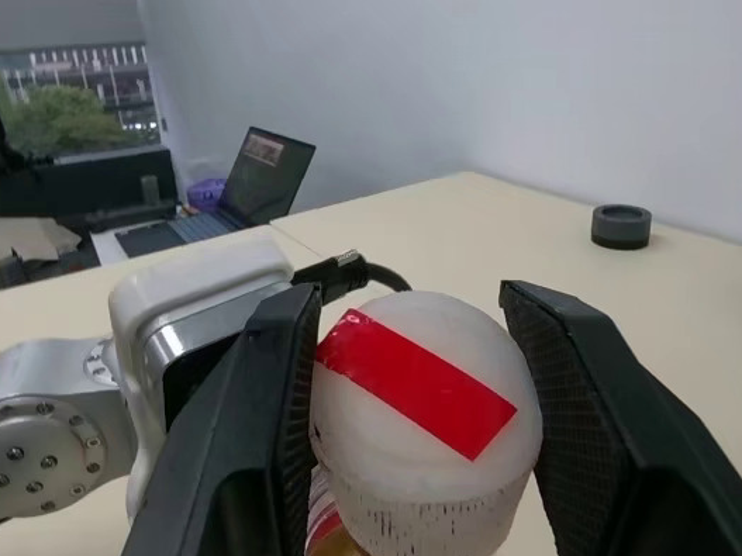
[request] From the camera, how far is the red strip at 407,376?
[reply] Approx. 80 mm
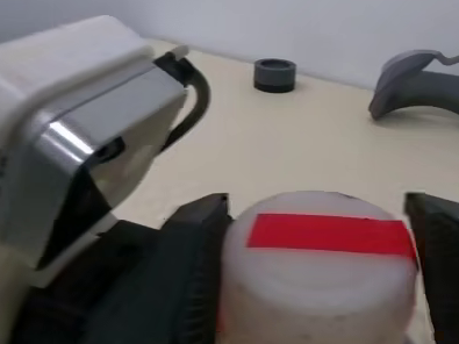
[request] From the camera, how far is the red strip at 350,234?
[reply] Approx. 92 mm
